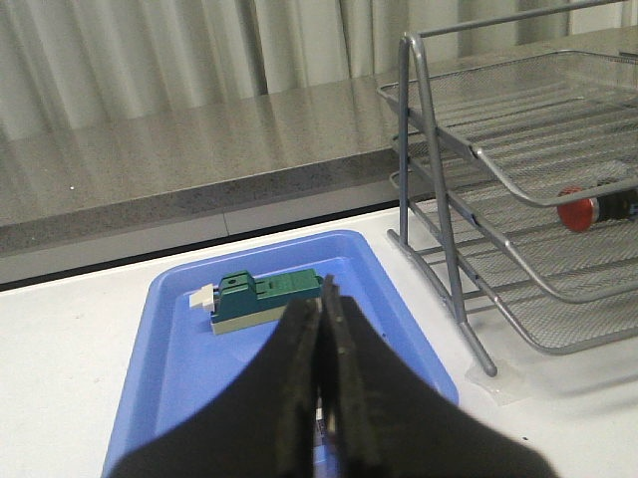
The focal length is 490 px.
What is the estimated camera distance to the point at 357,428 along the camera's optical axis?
0.222 ft

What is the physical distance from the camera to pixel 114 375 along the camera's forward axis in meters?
0.490

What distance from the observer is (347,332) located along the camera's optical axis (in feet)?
0.315

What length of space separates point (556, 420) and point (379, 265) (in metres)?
0.231

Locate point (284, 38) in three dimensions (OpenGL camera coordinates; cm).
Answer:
(-8.8, 45.0, -123.4)

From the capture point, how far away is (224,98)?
128.6 centimetres

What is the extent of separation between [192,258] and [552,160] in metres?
0.475

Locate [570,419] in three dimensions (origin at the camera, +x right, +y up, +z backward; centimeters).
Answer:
(18.6, -15.1, -36.6)

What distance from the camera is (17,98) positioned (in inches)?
46.79

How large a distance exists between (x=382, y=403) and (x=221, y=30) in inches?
49.34

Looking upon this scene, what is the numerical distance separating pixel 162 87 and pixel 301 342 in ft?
4.177

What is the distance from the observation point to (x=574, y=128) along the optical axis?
1.604 ft

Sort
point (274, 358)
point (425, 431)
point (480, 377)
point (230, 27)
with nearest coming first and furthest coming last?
1. point (425, 431)
2. point (274, 358)
3. point (480, 377)
4. point (230, 27)

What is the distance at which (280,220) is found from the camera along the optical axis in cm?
72.6

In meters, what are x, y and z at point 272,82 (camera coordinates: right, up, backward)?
(-0.121, 0.346, -1.257)

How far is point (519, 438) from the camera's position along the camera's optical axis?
35.9 cm

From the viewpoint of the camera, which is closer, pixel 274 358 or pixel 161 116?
pixel 274 358

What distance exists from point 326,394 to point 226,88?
1251mm

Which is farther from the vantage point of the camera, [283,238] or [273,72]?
[273,72]

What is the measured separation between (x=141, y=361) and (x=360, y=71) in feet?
3.295

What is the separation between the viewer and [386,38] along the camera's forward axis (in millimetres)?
1255

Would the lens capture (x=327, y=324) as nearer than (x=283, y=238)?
Yes

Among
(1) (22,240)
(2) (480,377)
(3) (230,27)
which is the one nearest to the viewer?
(2) (480,377)
